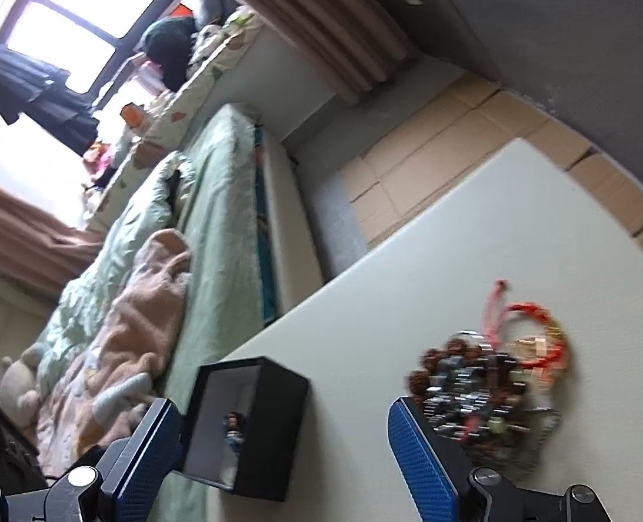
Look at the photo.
> Looking at this photo, is point [93, 270] or point [153, 388] farther from where the picture was taken?
Point [93, 270]
> farther from camera: point [53, 43] than point [241, 258]? Return a boolean.
True
> Estimate depth: point [445, 67]. Measure in meters. No need to be exact.
1.28 m
> How far away from the viewer does point [343, 145] sit? Measure in meters. No need to be exact.
1.48 m
> Range to point [212, 183]? Measure in meters. No need to be exact.
0.90 m
> Distance of point [212, 183] relative to point [53, 43]? Measure in meters. No need to be exact.
2.32 m
> Let me check the distance from point [153, 388] to point [241, 258]. Measure in meters. No need to be exact.
0.30 m
> Between point [445, 67] and point [343, 145], how far is it? Measure in meters. No need to be exact.
0.56 m
